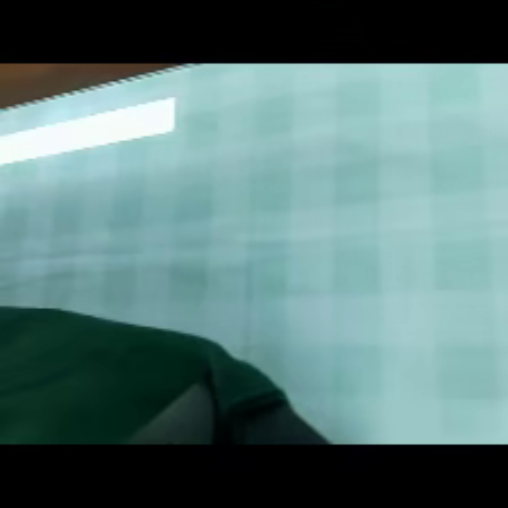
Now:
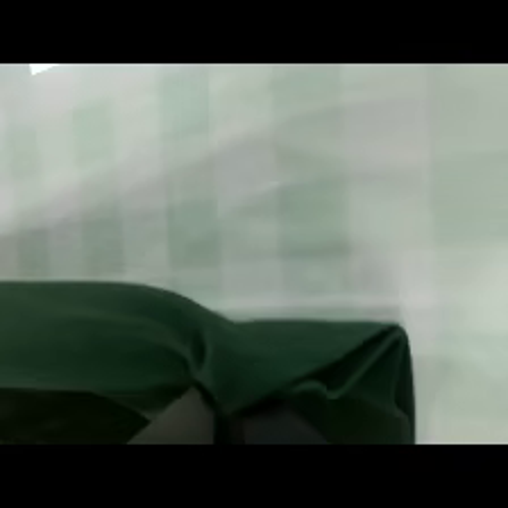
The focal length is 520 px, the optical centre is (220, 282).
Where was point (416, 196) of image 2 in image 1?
[425, 161]
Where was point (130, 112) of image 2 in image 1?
[242, 113]
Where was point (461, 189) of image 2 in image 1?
[450, 158]
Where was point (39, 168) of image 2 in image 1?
[158, 145]
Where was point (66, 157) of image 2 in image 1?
[184, 138]
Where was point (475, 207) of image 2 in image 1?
[457, 166]
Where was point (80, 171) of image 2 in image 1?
[194, 147]
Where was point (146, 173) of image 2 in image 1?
[247, 148]
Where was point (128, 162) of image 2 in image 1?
[234, 142]
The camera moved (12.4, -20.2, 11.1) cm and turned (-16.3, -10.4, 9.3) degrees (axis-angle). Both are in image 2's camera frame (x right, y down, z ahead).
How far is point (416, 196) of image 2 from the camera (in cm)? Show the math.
Match in image 1: (425, 161)
Lens distortion: small
With the camera's turn undone = (425, 161) rotated by (16.3, 10.4, -9.3) degrees = (540, -84)
Disparity in y = -84 - 196 = -280 px
Pixels from centre = -84 - 282 = -366 px
Depth = (focal length * move down - pixels from centre * move ahead) / disparity = (520 * (-20.2) - (-366) * 11.1) / (-280) = (-10504 - (-4062.6)) / (-280) = -6441.4 / (-280) = 23.0 cm
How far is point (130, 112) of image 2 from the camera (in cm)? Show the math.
Match in image 1: (242, 113)
Lens distortion: small
With the camera's turn undone = (242, 113) rotated by (16.3, 10.4, -9.3) degrees = (303, -89)
Disparity in y = -89 - 112 = -201 px
Pixels from centre = -89 - 282 = -371 px
Depth = (focal length * move down - pixels from centre * move ahead) / disparity = (520 * (-20.2) - (-371) * 11.1) / (-201) = (-10504 - (-4118.1)) / (-201) = -6385.9 / (-201) = 31.8 cm
